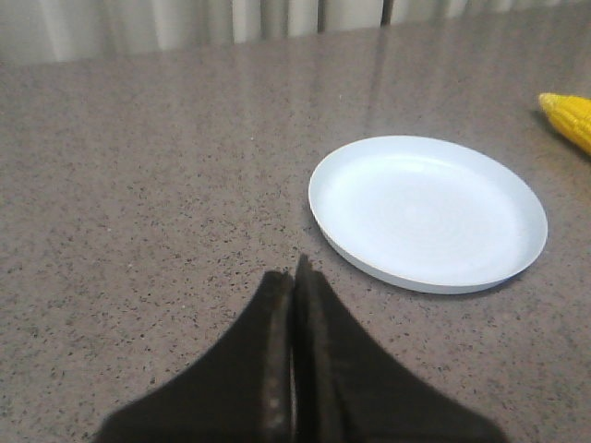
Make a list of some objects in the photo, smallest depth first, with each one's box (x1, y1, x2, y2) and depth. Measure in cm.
white plate: [308, 136, 548, 293], 37.3 cm
yellow corn: [539, 93, 591, 155], 45.8 cm

